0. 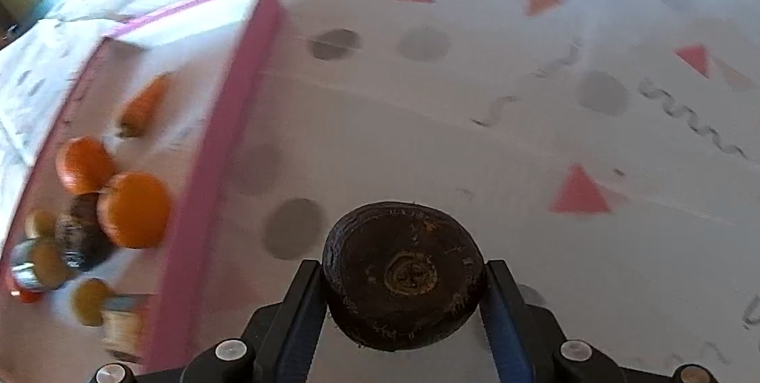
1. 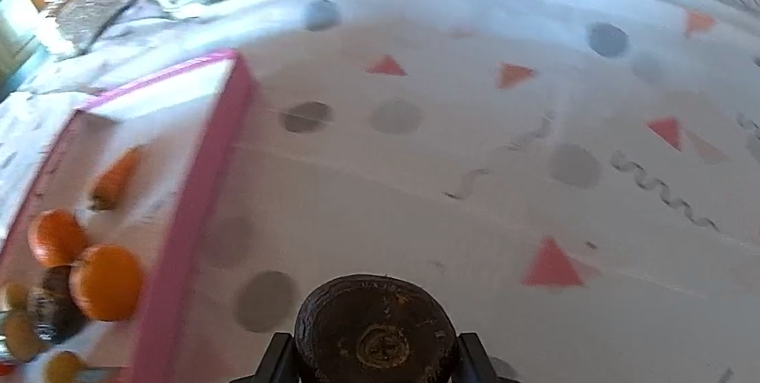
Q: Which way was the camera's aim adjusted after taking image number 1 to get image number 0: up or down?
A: down
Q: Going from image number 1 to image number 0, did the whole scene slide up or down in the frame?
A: up
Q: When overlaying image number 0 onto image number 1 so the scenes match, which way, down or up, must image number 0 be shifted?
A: down
